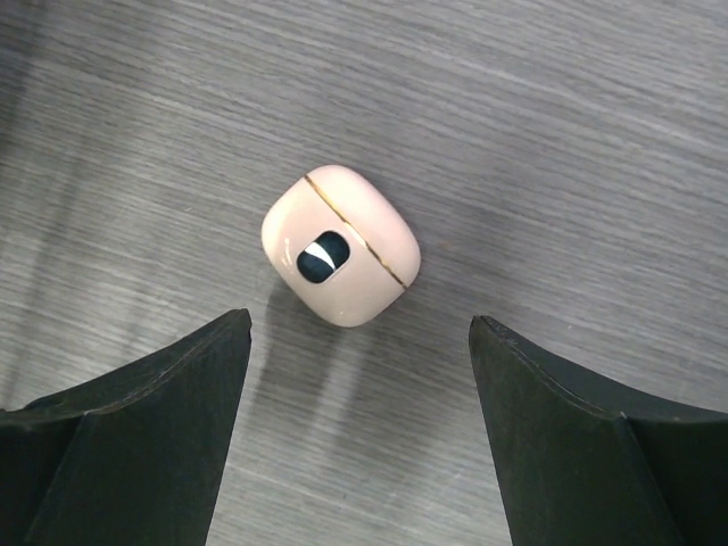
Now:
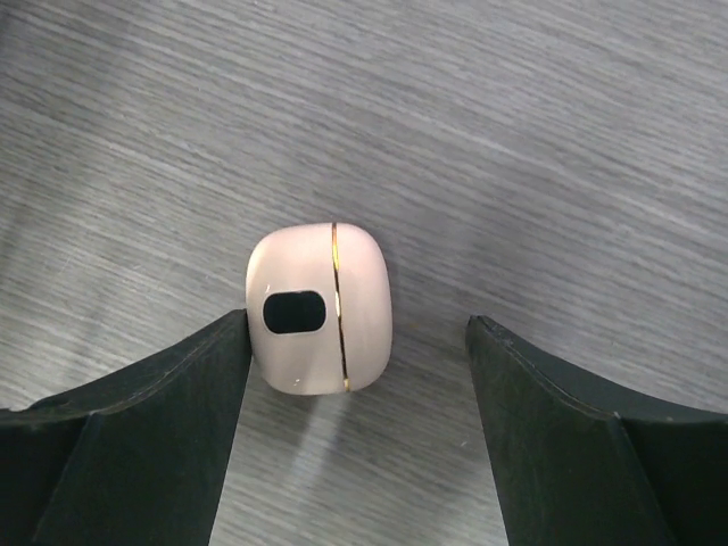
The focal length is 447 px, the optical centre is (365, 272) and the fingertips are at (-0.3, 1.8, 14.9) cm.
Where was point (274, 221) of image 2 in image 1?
[312, 158]
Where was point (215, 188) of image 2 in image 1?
[255, 132]
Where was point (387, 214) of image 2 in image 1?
[415, 146]
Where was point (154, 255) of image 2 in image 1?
[203, 197]
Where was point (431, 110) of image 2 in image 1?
[450, 48]
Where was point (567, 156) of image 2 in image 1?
[576, 82]
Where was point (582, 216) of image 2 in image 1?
[592, 136]
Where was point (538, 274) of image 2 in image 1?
[555, 192]
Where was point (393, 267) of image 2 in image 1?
[423, 194]
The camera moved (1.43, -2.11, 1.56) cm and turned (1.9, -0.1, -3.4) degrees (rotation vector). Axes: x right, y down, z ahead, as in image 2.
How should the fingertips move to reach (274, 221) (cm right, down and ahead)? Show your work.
Match in image 1: (312, 158)
Lens distortion: small
Corrected for the turn = (312, 158) rotated by (-1.9, 0.1, 3.4) degrees = (320, 171)
Parallax in y = 171 - 221 = -50 px
Pixels from centre = 171 - 272 = -101 px
Depth = (focal length × move down - pixels from centre × move ahead) / parallax = (447 × (-2.11) - (-101) × 1.56) / (-50) = (-943.17 - (-157.56)) / (-50) = -785.61 / (-50) = 15.7 cm
Right of the camera = (x - centre x) × depth / focal length = (274 - 365) × 15.7 / 447 = -3.2 cm
Down from the camera = (y - centre y) × depth / focal length = (221 - 272) × 15.7 / 447 = -1.8 cm
From the fingertips = (right, down, depth) - fingertips = (-3.2, -1.8, 15.7) - (-0.3, 1.8, 14.9) = (-2.9, -3.6, 0.8) cm
Between the fingers? no
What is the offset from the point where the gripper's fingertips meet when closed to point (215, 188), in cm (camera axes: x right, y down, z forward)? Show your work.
Match in image 1: (255, 132)
Lens distortion: small
Corrected for the turn = (255, 132) rotated by (-1.9, 0.1, 3.4) degrees = (265, 142)
Parallax in x = 265 - 215 = 50 px
Pixels from centre = 265 - 365 = -100 px
Depth = (focal length × move right - pixels from centre × move ahead) / parallax = (447 × 1.43 - (-100) × 1.56) / 50 = (639.21 - (-156)) / 50 = 795.21 / 50 = 15.9 cm
Right of the camera = (x - centre x) × depth / focal length = (215 - 365) × 15.9 / 447 = -5.3 cm
Down from the camera = (y - centre y) × depth / focal length = (188 - 272) × 15.9 / 447 = -3.0 cm
From the fingertips = (right, down, depth) - fingertips = (-5.3, -3.0, 15.9) - (-0.3, 1.8, 14.9) = (-5.0, -4.8, 1.0) cm
Between the fingers? no
